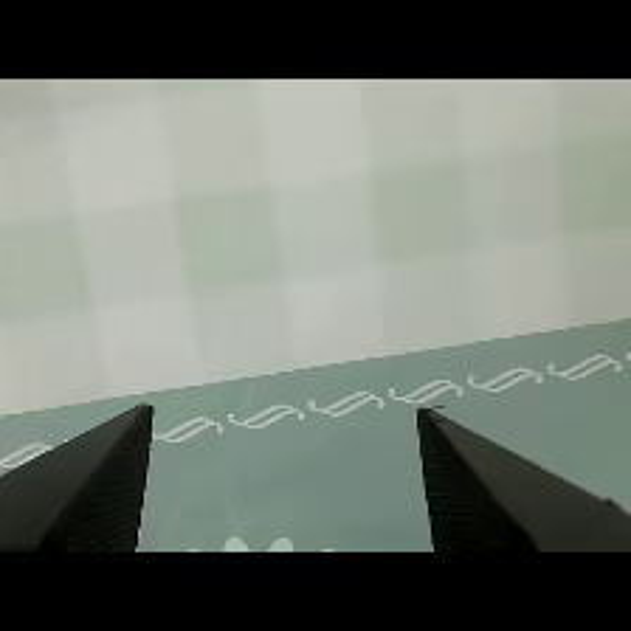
Input: Estimate how far from the lens the surface at <469, 240> is.
(A) 2635 mm
(B) 1241 mm
(C) 275 mm
(D) 584 mm
Output: (C) 275 mm
Input: What distance separates the surface at <469, 240> from the surface at <345, 528>?
(A) 135 mm
(B) 206 mm
(C) 88 mm
(D) 316 mm
Output: (A) 135 mm
Input: From the surface at <454, 395>, how far is the surface at <159, 505>?
(A) 90 mm
(B) 135 mm
(C) 59 mm
(D) 204 mm
Output: (B) 135 mm
Input: Report the depth value at the surface at <159, 505>.
(A) 845 mm
(B) 291 mm
(C) 496 mm
Output: (B) 291 mm
Input: How far would I have to move to get from the surface at <378, 356> to the surface at <556, 409> in a straight line?
(A) 51 mm
(B) 82 mm
(C) 32 mm
Output: (B) 82 mm
Input: How far back from the lens is the surface at <345, 528>?
(A) 147 mm
(B) 298 mm
(C) 73 mm
(D) 36 mm
Output: (B) 298 mm
